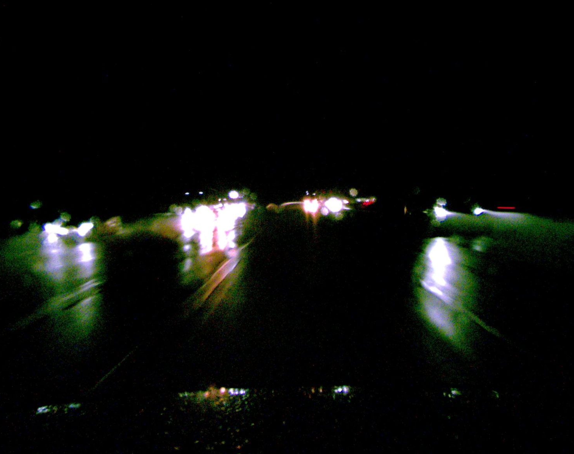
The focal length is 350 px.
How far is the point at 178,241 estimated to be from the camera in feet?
50.4

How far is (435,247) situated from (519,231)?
26.6 ft

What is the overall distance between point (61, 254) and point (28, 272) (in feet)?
12.4

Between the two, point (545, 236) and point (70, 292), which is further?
point (545, 236)

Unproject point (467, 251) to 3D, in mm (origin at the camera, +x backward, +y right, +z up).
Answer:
(-10898, 5530, -747)

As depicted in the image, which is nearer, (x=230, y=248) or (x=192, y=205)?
(x=230, y=248)

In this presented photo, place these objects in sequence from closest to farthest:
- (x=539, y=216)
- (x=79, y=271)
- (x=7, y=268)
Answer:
(x=79, y=271), (x=7, y=268), (x=539, y=216)

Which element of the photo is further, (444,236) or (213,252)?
(444,236)

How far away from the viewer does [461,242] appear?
13051mm

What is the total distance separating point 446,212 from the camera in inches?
721

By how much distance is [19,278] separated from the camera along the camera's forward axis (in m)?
8.78

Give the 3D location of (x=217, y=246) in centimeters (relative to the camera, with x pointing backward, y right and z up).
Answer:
(-1363, -266, -73)

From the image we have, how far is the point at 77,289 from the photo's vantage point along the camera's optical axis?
7.38m

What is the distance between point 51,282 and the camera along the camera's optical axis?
26.6 feet

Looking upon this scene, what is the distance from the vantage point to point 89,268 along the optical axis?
9.87m

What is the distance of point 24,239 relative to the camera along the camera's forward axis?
68.2 ft

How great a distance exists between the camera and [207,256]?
1120 centimetres

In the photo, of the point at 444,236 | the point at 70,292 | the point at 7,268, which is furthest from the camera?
the point at 444,236

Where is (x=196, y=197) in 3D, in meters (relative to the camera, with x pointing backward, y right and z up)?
(-47.83, -12.20, 4.03)

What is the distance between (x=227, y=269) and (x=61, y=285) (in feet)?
11.8

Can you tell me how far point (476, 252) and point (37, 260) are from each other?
14.1m

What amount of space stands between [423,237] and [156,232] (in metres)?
15.9

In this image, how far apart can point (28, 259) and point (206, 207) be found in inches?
1348
